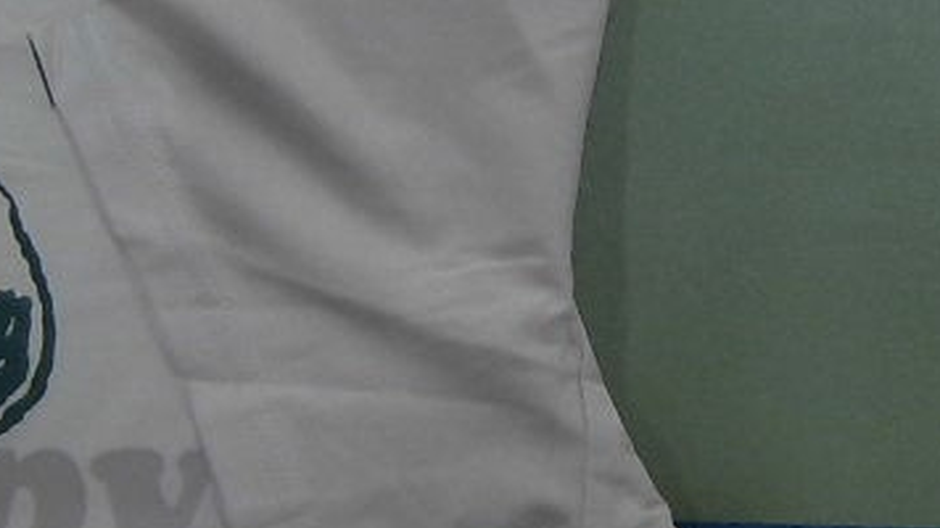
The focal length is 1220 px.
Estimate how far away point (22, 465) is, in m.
0.316
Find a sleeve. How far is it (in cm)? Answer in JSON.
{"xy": [326, 117], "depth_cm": 32.1}
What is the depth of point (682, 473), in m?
0.302
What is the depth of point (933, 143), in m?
0.306
